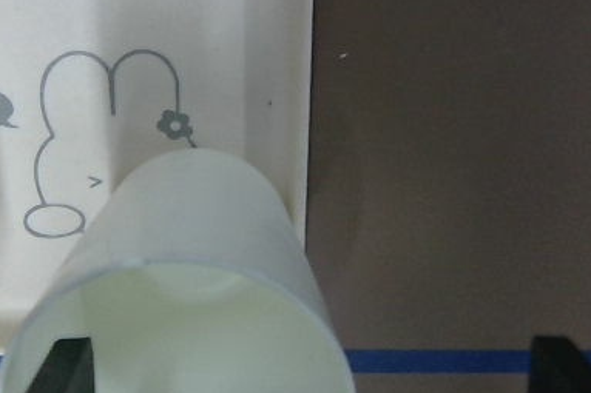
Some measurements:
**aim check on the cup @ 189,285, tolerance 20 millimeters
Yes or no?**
no

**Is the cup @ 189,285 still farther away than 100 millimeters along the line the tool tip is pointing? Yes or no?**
no

